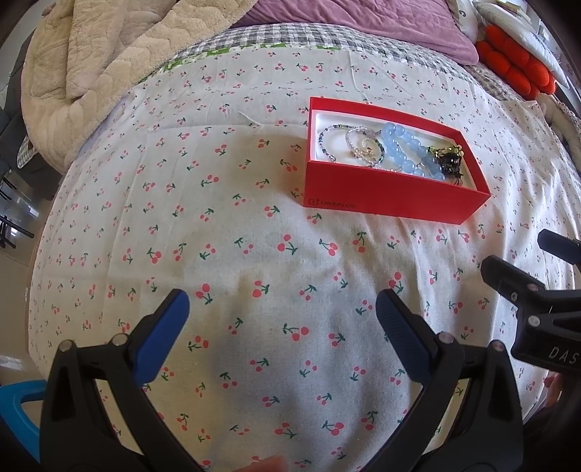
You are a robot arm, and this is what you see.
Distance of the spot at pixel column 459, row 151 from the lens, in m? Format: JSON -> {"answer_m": 0.162}
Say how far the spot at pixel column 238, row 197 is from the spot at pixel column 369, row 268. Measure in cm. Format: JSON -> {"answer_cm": 12.8}
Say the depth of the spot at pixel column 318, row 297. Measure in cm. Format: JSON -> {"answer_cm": 16.2}
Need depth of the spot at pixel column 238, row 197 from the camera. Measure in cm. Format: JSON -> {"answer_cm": 19.4}
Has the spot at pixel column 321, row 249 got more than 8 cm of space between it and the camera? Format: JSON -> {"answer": true}
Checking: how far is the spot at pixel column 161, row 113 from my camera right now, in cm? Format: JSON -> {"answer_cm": 27.9}
